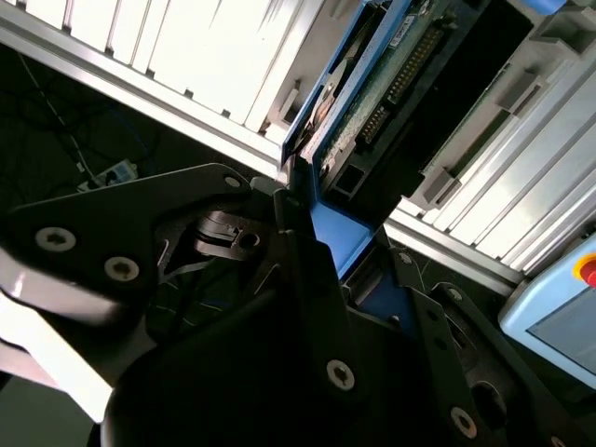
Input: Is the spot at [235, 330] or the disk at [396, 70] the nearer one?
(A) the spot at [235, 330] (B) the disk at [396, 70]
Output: A
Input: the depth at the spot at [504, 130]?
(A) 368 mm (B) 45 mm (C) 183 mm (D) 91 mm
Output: A
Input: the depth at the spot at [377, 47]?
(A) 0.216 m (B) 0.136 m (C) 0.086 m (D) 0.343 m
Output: B
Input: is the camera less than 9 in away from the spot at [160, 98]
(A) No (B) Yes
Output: A
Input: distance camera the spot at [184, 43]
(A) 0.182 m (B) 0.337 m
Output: B
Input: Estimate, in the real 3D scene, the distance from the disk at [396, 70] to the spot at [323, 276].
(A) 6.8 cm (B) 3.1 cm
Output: A
